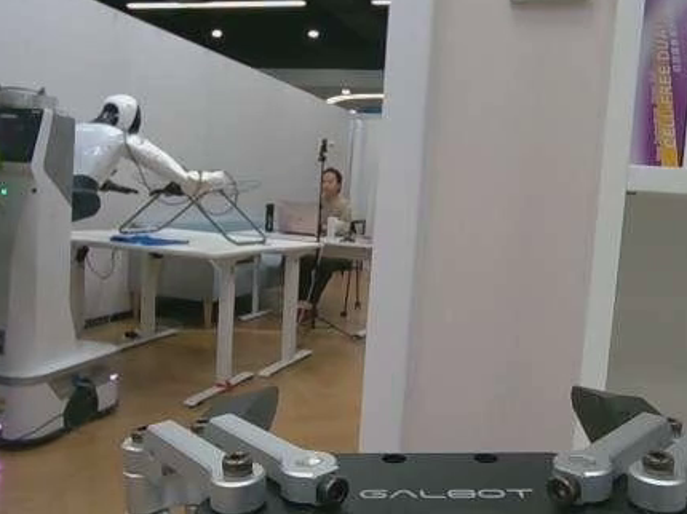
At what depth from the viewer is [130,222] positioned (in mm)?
3726

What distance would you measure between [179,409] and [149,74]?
2.779 m

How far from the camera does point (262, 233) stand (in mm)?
3970

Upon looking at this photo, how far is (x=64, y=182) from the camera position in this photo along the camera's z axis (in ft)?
8.288

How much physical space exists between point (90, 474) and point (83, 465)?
0.084m

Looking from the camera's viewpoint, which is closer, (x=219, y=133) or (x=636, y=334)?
(x=636, y=334)

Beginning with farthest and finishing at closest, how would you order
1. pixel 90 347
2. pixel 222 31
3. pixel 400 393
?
pixel 222 31
pixel 90 347
pixel 400 393

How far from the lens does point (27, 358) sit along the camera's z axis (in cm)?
244.5

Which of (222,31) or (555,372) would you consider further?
(222,31)

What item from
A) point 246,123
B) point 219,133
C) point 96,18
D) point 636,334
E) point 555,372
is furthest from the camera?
point 246,123

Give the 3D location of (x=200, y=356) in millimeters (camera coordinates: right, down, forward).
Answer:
(-840, 594, 3807)

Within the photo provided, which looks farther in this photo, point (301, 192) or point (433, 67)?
point (301, 192)

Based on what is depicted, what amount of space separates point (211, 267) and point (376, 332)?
385.4 cm

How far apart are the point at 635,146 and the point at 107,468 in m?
2.314

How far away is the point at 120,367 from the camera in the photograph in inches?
137.72

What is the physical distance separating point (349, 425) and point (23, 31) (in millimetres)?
2923

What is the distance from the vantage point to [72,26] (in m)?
4.059

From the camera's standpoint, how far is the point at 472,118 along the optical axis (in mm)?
707

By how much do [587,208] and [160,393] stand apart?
2.824 metres

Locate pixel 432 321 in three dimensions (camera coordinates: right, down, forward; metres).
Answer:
(0.107, 0.077, 0.742)

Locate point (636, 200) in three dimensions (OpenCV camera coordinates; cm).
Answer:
(30.9, -6.0, 63.6)

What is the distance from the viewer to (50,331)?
2532 millimetres

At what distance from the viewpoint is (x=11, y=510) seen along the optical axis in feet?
6.679
